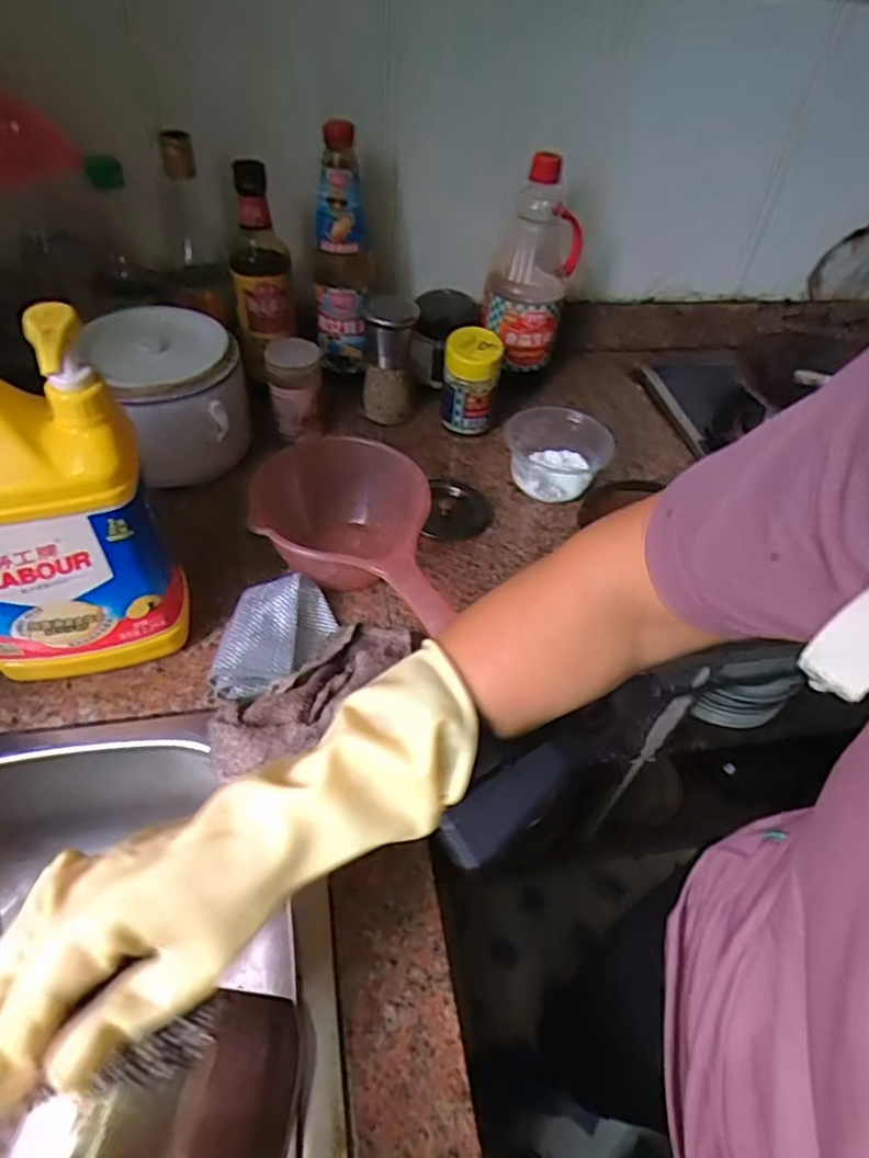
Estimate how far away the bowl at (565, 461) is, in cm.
73.3
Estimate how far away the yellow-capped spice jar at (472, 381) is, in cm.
75.7
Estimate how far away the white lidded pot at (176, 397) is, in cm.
65.7
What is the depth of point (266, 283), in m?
0.68
